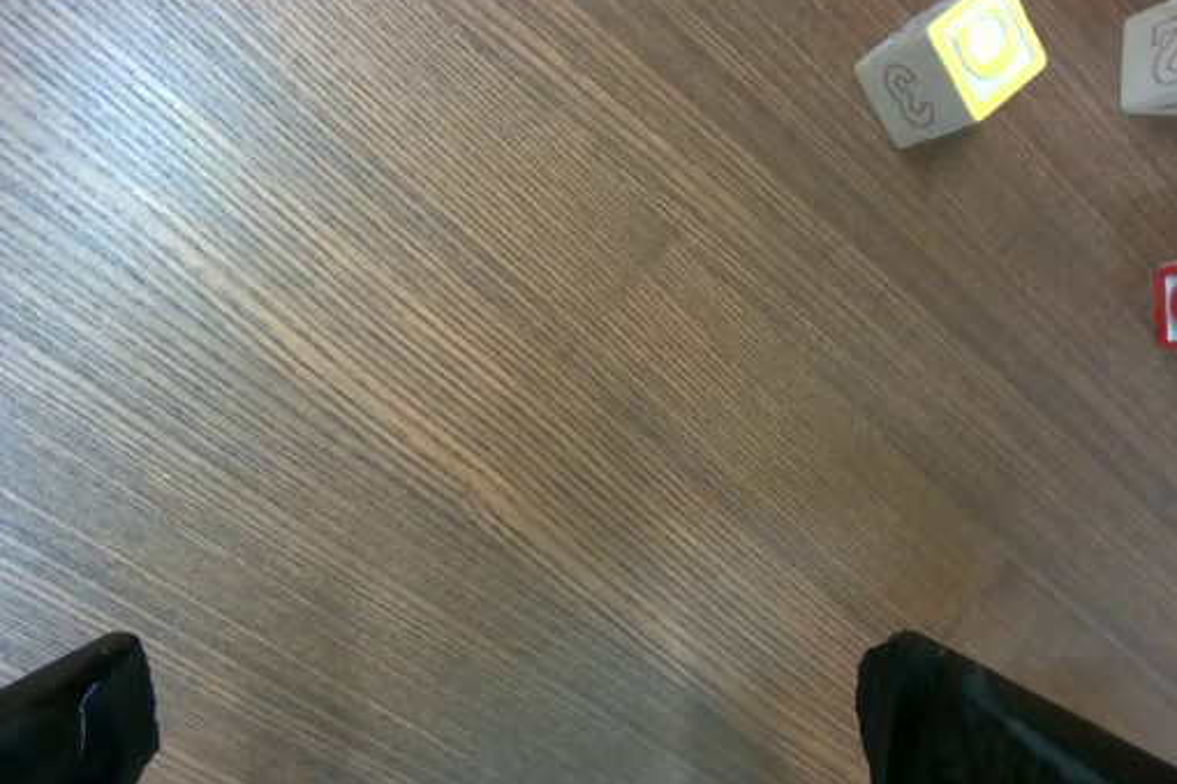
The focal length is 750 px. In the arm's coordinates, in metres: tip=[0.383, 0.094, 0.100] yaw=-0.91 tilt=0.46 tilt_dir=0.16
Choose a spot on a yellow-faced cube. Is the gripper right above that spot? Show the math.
Yellow-faced cube: pixel (958, 61)
Spot straight below the gripper: (420, 507)
Gap right in the image: about 0.141 m
Gap up in the image: about 0.123 m
Image right, in the arm's axes = (cos(yaw), sin(yaw)) = (cos(-0.91), sin(-0.91)) = (0.614, -0.790)
Image up, in the arm's axes = (-sin(yaw), cos(yaw)) = (0.790, 0.614)
Move = gap right * image right + gap up * image up = 0.141 * (0.614, -0.790) + 0.123 * (0.790, 0.614) = (0.184, -0.036) m
Goal = tip + move = (0.383, 0.094) + (0.184, -0.036) = (0.567, 0.058) m
Distance to move = sqrt(0.184^2 + (-0.036)^2) = 0.187 m
Lined up (within 0.02 m)? 0.187 >= 0.02, so no
